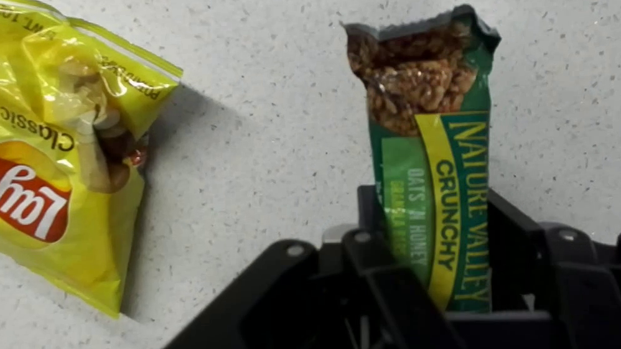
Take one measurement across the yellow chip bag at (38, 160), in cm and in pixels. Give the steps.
Actual size ~ 13.6 cm
Edge pixels: (13, 257), (76, 18)
Apparent size = sqrt((76 - 13)**2 + (257 - 18)**2) = 247 px
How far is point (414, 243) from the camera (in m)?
0.147
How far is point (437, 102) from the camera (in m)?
0.143
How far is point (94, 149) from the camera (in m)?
0.226
